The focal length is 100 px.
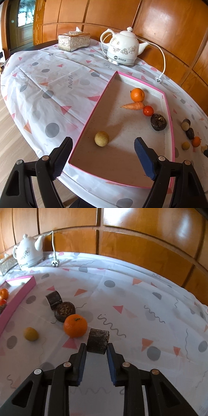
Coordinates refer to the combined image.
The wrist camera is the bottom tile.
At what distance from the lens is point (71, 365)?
2.81 inches

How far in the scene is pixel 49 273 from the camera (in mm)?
285

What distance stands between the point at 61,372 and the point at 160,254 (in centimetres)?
41.2

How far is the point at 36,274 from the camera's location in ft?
0.912

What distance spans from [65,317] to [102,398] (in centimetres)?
14.7

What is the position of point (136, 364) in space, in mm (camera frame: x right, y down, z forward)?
(55, 85, 141)

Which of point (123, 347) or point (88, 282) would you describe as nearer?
point (123, 347)

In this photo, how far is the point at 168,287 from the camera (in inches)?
11.54

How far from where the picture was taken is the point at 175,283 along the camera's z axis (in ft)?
1.025

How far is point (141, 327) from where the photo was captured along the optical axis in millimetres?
190

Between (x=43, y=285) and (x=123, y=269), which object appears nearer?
(x=43, y=285)

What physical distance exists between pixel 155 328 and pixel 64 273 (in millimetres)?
295

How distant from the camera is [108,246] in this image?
1.082 ft

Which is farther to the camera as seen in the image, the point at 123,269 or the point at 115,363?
the point at 123,269

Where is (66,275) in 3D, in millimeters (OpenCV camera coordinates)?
(-112, -114, 274)

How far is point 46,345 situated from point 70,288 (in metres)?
0.157

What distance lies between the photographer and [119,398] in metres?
0.101
